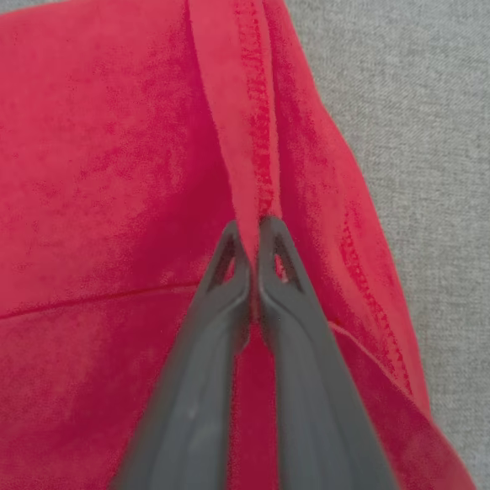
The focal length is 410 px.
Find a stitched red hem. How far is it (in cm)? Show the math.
Pixel: (251, 77)
Endpoints: (210, 108), (274, 99)
Size in pixels = √((274 − 210)² + (108 − 99)²) = 65 px
Actual size ≈ 1.8 cm
Depth = focal length × actual size ÷ size in pixels = 410 × 1.8 ÷ 65 = 11.4 cm
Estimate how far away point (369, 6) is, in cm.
14.1
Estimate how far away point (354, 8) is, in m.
0.140
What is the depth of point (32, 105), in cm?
11.5
